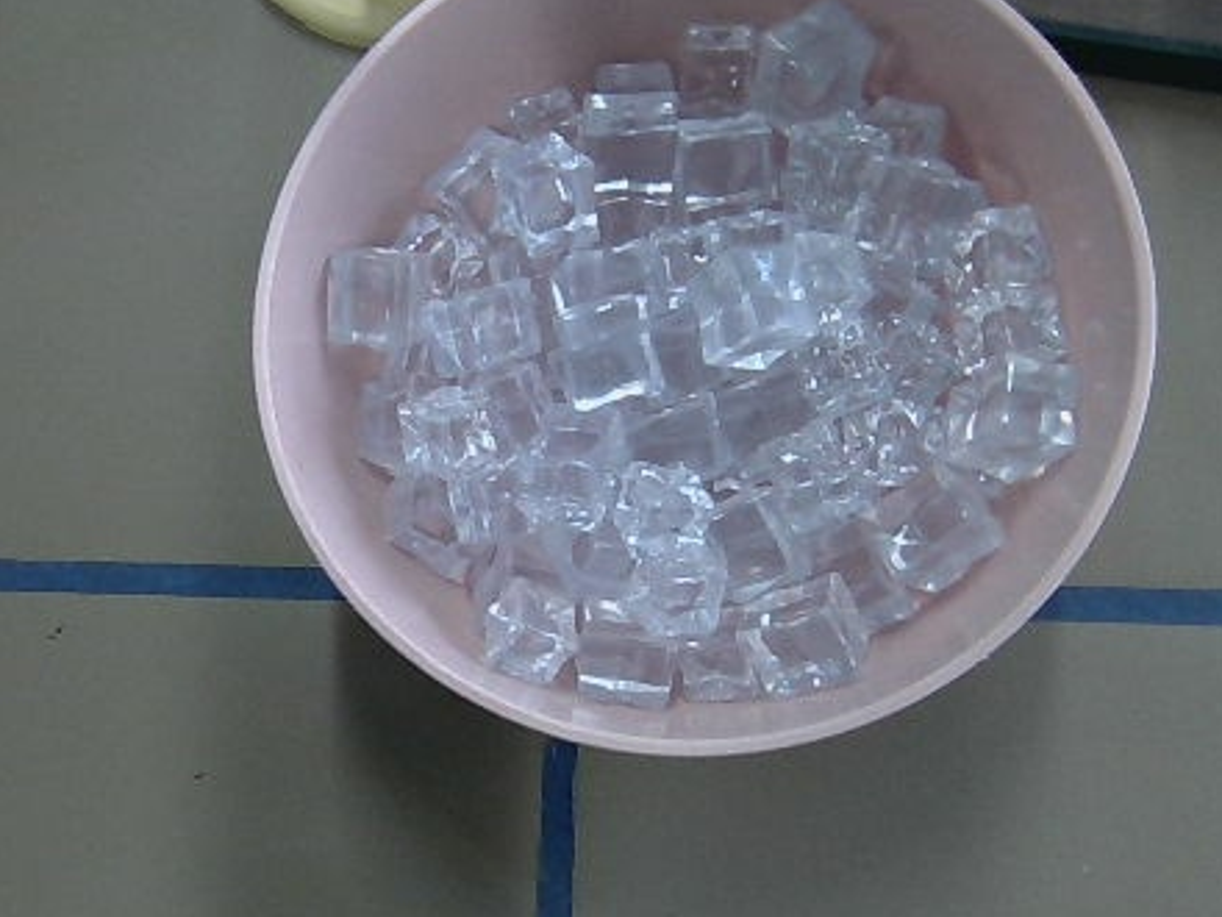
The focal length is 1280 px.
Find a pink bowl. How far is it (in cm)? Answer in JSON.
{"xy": [540, 15], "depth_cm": 32.8}
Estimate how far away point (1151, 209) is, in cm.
37.9
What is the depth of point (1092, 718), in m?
0.364
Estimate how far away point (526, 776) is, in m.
0.382
